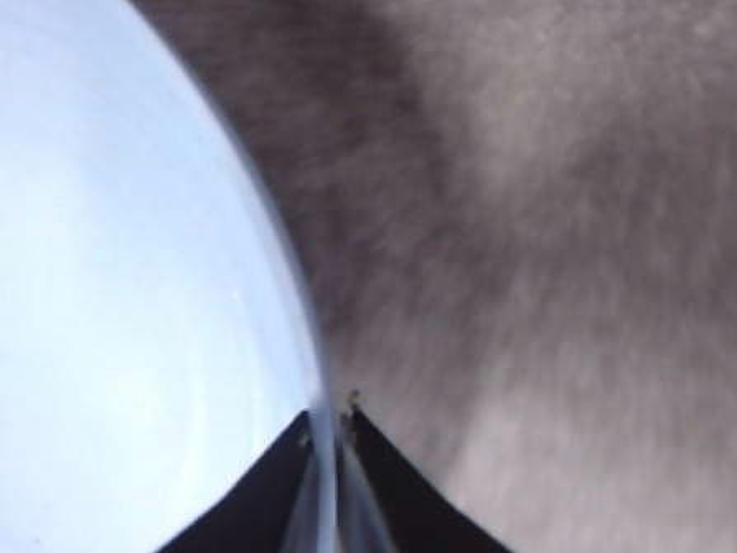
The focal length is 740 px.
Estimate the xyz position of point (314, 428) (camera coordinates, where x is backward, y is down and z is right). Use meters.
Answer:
(-0.119, 0.025, -0.009)

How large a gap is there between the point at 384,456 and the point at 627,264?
0.054 metres

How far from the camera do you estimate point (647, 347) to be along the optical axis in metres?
0.131

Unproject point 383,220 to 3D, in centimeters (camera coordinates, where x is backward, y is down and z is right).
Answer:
(-14.2, -1.1, 0.3)

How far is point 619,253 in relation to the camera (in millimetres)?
129

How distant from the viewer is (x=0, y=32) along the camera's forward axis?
145 mm

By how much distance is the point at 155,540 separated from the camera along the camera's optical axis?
0.542 feet

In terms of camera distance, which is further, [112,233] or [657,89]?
[112,233]

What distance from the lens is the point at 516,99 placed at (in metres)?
0.129

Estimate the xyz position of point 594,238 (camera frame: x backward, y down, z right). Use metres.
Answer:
(-0.130, -0.006, 0.039)

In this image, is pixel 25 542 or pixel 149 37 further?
pixel 25 542

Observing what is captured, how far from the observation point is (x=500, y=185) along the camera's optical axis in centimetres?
13.3

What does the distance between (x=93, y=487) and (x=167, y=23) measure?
0.105 m

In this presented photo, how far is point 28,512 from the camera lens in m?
0.177

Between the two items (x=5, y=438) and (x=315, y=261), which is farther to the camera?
(x=5, y=438)

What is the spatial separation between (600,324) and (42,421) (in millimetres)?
126

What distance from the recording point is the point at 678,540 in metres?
0.137

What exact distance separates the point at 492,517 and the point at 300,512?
0.063 meters

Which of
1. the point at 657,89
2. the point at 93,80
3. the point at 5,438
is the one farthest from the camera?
the point at 5,438

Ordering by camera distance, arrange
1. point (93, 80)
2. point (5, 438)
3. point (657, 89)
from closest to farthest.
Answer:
point (657, 89) < point (93, 80) < point (5, 438)

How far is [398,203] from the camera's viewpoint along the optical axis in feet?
0.461

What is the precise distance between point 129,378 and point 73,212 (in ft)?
0.123

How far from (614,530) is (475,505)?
0.026 metres
